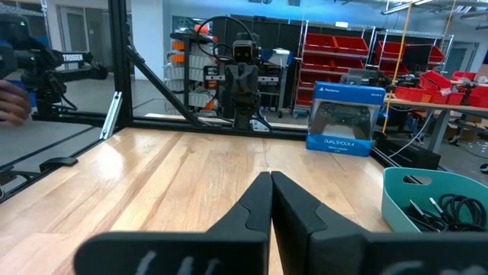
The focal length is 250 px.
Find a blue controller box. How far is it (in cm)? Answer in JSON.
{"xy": [346, 104], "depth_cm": 63.2}
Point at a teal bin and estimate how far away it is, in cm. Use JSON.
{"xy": [447, 182], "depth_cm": 40.3}
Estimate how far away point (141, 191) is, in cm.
42.5
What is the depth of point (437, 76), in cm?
228.5
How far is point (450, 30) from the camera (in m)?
4.498
